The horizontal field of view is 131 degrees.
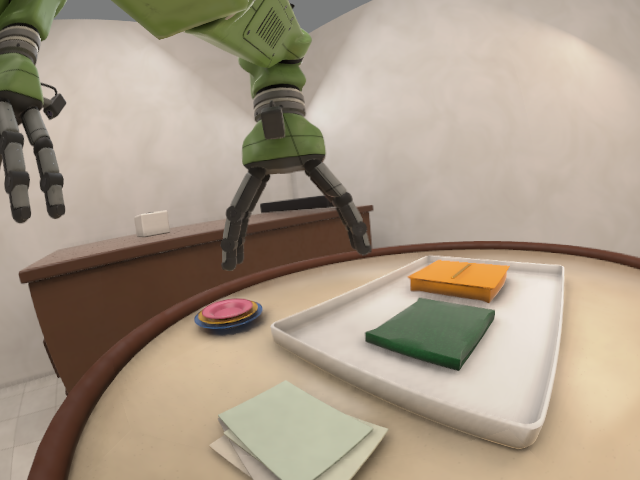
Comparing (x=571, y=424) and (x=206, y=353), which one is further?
(x=206, y=353)

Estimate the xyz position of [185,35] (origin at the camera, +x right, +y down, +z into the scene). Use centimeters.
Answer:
(-122.2, -185.8, 186.1)

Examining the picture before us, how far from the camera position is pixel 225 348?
0.36m

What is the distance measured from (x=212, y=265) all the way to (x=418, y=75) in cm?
191.1

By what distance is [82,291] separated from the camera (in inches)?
25.14

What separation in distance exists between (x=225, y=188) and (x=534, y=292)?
2349 millimetres

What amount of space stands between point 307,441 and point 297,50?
1.243 feet

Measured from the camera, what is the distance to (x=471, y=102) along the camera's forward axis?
1.56 metres

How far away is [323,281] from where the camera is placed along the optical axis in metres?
0.65

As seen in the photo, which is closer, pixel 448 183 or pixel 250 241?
pixel 250 241

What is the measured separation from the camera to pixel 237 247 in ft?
1.06

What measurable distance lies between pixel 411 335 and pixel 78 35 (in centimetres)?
275.7

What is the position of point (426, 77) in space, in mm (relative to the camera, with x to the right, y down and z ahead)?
(786, -1199, 1724)

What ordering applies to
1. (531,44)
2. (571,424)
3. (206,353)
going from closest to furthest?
(571,424) < (206,353) < (531,44)

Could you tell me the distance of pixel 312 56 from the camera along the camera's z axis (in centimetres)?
237.8

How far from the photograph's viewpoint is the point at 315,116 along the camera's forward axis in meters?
2.51

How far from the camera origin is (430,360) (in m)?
0.26

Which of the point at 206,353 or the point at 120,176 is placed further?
the point at 120,176

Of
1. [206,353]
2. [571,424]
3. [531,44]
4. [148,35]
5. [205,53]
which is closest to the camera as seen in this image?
[571,424]

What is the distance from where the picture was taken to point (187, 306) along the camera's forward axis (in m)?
0.50

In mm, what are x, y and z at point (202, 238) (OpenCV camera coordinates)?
(-421, -5, 943)

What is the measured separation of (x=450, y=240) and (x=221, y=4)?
203.5 cm

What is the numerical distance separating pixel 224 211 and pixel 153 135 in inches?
35.40
